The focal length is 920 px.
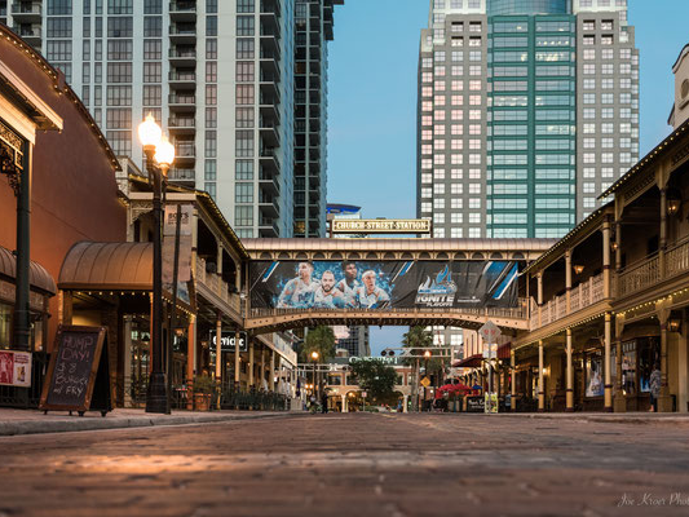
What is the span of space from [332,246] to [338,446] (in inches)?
1443

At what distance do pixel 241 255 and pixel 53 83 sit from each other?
17.8 meters

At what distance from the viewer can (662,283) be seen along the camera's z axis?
23.7m

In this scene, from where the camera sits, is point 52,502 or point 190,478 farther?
point 190,478

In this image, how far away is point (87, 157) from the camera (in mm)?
28724

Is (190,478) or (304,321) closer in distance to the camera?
(190,478)

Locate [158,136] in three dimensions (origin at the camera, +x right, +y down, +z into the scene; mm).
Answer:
(-3700, -2428, 18258)

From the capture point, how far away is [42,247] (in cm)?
2496

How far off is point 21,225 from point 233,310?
23.6 m

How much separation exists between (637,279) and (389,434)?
19.1 meters

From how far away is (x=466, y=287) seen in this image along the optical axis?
43.3 meters

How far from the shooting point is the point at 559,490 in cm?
344

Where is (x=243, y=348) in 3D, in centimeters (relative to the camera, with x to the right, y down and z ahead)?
(-462, 411, 4203)

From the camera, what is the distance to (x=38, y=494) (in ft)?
11.6

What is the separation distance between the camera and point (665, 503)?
310cm

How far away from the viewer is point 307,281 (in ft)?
143

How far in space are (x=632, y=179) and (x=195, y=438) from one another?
66.6 ft

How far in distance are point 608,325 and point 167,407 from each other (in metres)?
15.7

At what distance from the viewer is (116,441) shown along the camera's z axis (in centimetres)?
823

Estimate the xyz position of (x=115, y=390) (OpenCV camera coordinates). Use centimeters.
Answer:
(-723, 418, 2902)

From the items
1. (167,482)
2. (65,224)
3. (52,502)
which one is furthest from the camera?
(65,224)

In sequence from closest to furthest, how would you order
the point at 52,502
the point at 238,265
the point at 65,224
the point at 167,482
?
the point at 52,502 → the point at 167,482 → the point at 65,224 → the point at 238,265

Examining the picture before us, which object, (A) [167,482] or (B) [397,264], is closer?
(A) [167,482]
